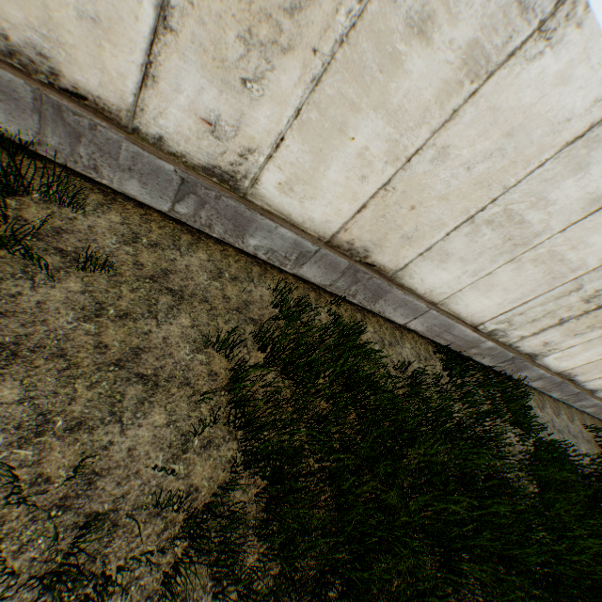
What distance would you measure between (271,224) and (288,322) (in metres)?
1.26

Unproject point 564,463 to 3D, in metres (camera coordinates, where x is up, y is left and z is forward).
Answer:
(-3.68, -5.98, 6.82)

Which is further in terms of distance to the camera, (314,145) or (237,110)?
(314,145)

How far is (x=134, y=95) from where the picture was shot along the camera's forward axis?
2674 mm

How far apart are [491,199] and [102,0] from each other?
408cm

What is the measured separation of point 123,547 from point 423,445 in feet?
11.3

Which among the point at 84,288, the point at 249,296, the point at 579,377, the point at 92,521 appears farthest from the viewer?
the point at 579,377

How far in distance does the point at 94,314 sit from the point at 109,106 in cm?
189

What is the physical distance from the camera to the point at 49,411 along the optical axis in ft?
7.09

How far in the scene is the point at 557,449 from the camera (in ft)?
23.0

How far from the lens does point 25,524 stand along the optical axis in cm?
183

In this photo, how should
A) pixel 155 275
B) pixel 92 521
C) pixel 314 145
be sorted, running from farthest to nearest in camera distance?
pixel 155 275 → pixel 314 145 → pixel 92 521

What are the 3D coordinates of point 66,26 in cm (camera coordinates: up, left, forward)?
(211, 180, 231)

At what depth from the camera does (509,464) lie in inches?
199

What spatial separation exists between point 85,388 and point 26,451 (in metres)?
0.50

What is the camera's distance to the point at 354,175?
10.8 ft

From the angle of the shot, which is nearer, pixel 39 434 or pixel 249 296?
pixel 39 434

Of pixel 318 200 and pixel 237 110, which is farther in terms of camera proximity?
pixel 318 200

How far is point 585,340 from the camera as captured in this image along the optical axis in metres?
6.19

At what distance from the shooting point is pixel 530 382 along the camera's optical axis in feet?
25.4

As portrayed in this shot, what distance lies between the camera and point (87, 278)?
2.81 m

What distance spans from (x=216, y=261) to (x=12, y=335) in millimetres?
2105

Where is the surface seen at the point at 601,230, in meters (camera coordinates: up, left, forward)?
(0.92, -3.96, 3.97)
